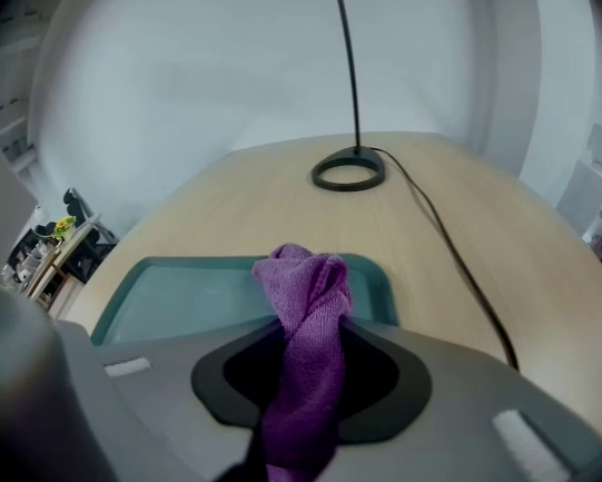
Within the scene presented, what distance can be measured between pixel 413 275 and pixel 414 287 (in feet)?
0.040

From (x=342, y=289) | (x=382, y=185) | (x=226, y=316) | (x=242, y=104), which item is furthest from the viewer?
(x=242, y=104)

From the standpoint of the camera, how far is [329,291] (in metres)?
0.094

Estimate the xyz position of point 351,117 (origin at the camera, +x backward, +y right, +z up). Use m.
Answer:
(-0.555, 0.192, 0.497)

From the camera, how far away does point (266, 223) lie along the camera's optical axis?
0.220m

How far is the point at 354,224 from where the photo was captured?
184mm

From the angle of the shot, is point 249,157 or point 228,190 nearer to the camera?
point 228,190

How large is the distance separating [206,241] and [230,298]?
116 millimetres

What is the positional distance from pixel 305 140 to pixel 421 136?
1.375 feet

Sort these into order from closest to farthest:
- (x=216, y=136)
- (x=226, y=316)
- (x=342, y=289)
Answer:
(x=342, y=289), (x=226, y=316), (x=216, y=136)

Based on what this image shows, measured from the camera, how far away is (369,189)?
230mm

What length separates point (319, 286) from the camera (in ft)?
0.307

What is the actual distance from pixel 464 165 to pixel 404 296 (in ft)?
1.157

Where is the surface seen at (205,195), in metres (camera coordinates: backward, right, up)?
(-0.360, -0.225, 0.104)

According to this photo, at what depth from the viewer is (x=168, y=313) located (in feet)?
0.478

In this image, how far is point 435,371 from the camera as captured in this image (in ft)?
0.128

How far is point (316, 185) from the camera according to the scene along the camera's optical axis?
0.269 metres

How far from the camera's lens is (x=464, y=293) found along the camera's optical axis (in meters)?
0.098

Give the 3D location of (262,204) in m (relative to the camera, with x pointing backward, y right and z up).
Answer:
(-0.261, -0.063, 0.058)

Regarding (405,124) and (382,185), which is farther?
(405,124)

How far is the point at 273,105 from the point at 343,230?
2.287 feet

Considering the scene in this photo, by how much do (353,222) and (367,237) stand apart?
0.030 metres

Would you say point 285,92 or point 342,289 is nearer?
point 342,289
